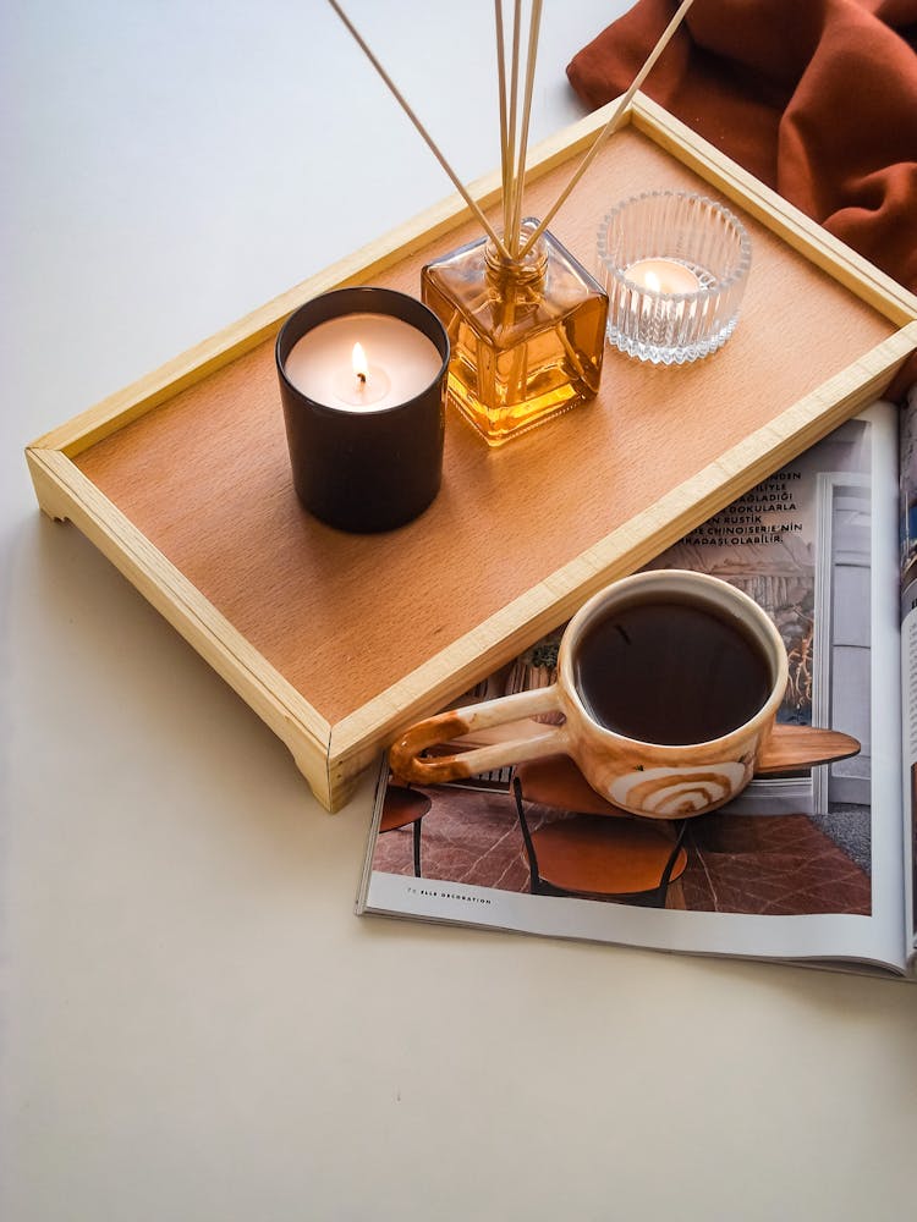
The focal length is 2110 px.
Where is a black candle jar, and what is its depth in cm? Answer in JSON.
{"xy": [371, 436], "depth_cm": 81.4}
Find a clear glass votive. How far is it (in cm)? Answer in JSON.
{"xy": [671, 275], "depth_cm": 93.9}
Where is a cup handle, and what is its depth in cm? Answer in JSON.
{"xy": [477, 754], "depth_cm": 81.0}
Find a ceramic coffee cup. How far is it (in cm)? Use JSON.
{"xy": [636, 698], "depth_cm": 79.8}
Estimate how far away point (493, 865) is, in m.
0.817
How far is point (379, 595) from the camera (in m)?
0.848
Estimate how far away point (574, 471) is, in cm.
88.6
